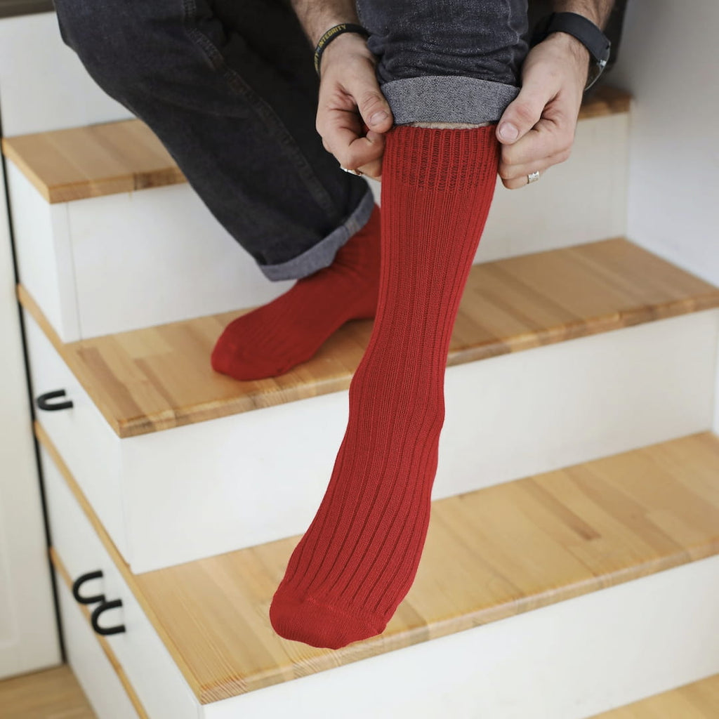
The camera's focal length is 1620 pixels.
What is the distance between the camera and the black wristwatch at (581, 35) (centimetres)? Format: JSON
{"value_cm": 151.3}
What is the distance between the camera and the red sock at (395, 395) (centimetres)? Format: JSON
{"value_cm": 145.0}
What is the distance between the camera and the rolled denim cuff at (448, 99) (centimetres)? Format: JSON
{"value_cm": 139.8}
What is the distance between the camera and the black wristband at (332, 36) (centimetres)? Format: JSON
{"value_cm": 154.5}
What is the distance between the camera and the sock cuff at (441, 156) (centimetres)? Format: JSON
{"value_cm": 140.6}
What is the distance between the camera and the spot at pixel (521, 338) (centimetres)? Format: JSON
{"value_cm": 181.0}
